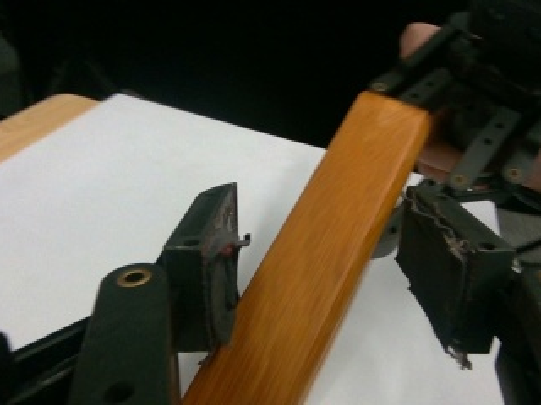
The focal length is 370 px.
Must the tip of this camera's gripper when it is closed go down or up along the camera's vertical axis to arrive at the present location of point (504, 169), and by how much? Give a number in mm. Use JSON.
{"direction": "up", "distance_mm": 22}

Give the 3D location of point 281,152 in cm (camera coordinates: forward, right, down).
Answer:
(45.2, 1.4, -6.1)

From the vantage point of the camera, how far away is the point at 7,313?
10.08 inches

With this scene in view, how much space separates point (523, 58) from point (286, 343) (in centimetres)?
15.4

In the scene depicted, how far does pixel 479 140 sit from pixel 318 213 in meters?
0.080

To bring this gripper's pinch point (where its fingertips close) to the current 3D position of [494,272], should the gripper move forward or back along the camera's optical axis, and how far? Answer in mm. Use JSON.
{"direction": "back", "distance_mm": 44}

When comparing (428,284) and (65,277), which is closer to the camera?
(428,284)

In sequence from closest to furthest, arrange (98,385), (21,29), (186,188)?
(98,385)
(186,188)
(21,29)

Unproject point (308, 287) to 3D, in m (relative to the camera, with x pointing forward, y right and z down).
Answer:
(0.128, 0.013, 0.030)

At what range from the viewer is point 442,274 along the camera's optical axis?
0.079 meters

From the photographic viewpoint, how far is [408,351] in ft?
0.875

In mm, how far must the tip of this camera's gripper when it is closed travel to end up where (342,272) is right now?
26

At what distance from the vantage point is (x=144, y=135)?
0.440m

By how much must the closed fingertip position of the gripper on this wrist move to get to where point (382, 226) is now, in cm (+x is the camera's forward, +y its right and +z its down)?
(2.7, 2.9, 0.2)

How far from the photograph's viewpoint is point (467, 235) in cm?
7.4

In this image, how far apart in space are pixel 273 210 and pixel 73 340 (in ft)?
1.005

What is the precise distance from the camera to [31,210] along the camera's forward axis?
0.330 m

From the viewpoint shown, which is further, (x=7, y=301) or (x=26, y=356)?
(x=7, y=301)

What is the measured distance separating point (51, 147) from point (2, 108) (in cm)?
145.9

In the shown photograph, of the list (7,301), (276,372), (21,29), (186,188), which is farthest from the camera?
(21,29)

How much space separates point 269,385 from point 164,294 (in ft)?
0.172

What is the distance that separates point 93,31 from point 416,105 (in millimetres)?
1232

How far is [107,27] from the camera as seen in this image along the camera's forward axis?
108.3cm

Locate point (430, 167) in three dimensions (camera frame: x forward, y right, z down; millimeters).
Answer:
(232, 103, -22)

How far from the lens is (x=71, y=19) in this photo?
1169 millimetres

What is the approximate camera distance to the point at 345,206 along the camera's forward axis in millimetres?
142

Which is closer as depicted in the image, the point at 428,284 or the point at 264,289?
the point at 428,284
